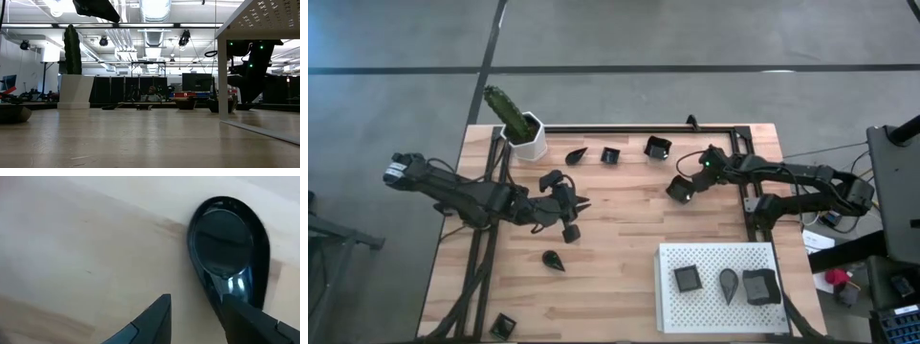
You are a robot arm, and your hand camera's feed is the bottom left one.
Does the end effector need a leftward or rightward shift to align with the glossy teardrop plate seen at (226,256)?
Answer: right
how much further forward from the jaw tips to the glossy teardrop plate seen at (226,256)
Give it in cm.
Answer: roughly 3.6 cm
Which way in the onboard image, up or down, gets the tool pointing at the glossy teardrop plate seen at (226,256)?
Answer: up
